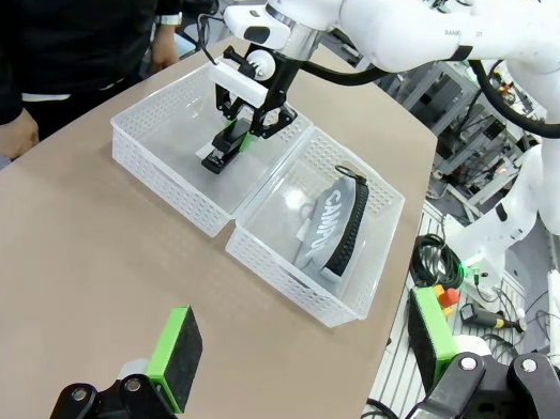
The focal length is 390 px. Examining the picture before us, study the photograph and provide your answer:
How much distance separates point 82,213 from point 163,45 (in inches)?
20.62

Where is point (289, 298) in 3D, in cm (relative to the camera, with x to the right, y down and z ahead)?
(1.4, 12.7, 54.1)

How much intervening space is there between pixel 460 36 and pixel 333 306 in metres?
0.379

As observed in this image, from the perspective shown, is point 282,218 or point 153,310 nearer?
point 153,310

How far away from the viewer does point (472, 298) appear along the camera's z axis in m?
0.931

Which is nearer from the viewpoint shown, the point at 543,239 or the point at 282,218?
the point at 282,218

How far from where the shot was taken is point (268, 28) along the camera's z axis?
0.444 metres

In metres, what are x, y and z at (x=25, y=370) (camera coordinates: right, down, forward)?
(-0.270, 0.176, 0.328)

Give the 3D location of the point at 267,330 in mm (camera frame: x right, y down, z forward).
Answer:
(-16, 162, 500)

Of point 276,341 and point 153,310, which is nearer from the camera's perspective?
point 153,310

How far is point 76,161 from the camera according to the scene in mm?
496

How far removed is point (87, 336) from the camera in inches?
15.20

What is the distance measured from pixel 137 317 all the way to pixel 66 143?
27.7 cm

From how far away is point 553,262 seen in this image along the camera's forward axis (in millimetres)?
3064

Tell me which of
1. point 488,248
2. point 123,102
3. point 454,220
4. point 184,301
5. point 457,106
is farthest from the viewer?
point 457,106

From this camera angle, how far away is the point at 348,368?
20.59 inches

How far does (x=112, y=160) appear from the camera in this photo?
20.78 inches

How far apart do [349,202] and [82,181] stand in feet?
1.274

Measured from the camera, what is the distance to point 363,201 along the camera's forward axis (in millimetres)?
582

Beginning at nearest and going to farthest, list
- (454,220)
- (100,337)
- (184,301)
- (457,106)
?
(100,337) < (184,301) < (454,220) < (457,106)

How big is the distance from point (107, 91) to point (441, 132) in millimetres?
2281

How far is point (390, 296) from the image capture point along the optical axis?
63.7 centimetres

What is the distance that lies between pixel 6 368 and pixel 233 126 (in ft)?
1.496
